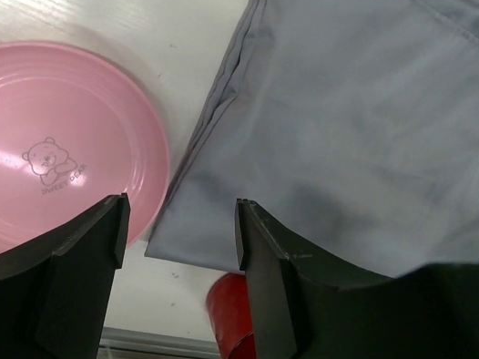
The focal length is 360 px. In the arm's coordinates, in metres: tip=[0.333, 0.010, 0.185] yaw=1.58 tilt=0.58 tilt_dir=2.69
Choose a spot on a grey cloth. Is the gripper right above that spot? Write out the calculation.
Grey cloth: at (342, 118)
Spot straight below the gripper: (131, 115)
Gap right in the picture ≈ 0.208 m
Gap up in the picture ≈ -0.015 m
Picture right, in the arm's axes = (cos(yaw), sin(yaw)) = (cos(1.58), sin(1.58)) = (-0.009, 1.000)
Picture up, in the arm's axes = (-sin(yaw), cos(yaw)) = (-1.000, -0.009)
Move = gap right × picture right + gap up × picture up = 0.208 × (-0.009, 1.000) + (-0.015) × (-1.000, -0.009) = (0.013, 0.208) m
Target = tip + move = (0.333, 0.010) + (0.013, 0.208) = (0.346, 0.218) m
Length of the move = √(0.013² + 0.208²) = 0.208 m
Lined up (within 0.02 m)? 0.208 ≥ 0.02, so no
